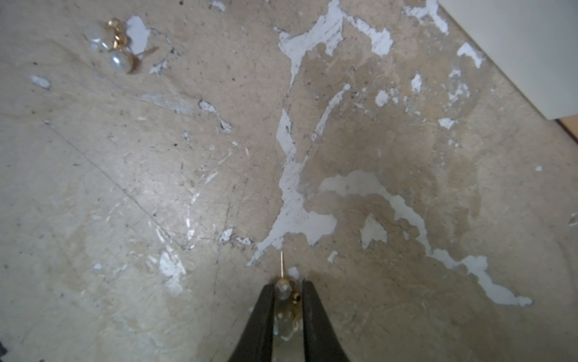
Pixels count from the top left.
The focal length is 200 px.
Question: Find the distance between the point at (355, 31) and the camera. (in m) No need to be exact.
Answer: 0.10 m.

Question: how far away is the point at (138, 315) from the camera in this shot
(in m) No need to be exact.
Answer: 0.09 m.

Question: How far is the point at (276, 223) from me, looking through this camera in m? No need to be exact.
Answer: 0.10 m.

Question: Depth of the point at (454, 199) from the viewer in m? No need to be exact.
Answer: 0.11 m.

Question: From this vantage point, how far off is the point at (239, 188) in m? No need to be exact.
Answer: 0.10 m.

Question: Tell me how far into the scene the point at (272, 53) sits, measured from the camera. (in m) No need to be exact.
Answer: 0.10 m.

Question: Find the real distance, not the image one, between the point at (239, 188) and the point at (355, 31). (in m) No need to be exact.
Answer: 0.09 m.

